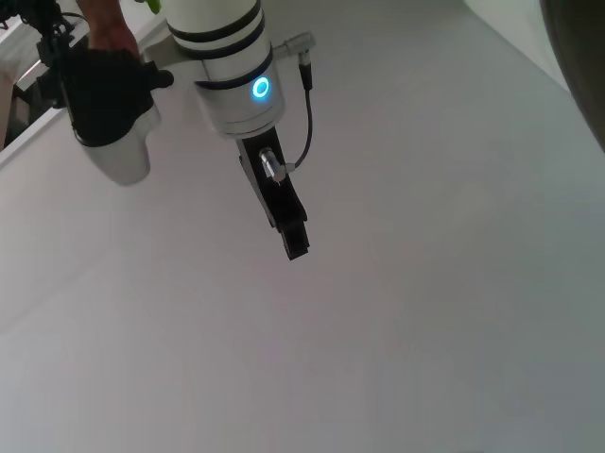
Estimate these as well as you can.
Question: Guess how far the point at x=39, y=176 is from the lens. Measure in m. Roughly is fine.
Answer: approximately 1.00 meters

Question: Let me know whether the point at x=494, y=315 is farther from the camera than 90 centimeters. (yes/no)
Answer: no

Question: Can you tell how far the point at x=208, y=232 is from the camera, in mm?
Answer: approximately 751 millimeters

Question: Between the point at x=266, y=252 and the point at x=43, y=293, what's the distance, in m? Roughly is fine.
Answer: approximately 0.36 meters

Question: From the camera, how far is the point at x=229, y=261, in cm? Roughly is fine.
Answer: approximately 71 centimeters

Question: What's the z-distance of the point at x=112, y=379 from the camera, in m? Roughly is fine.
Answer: approximately 0.69 meters

